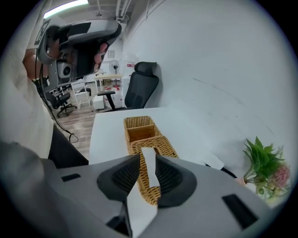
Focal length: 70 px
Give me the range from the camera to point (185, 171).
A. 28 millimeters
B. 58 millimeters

B. 58 millimeters

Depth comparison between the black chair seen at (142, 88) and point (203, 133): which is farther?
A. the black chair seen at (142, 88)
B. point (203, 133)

A. the black chair seen at (142, 88)

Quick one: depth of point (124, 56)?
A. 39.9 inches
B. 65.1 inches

A. 39.9 inches

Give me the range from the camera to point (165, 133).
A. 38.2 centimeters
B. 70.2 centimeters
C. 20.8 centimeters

A. 38.2 centimeters

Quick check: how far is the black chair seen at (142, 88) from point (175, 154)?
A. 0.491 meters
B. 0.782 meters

B. 0.782 meters

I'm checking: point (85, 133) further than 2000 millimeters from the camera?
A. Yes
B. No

B. No

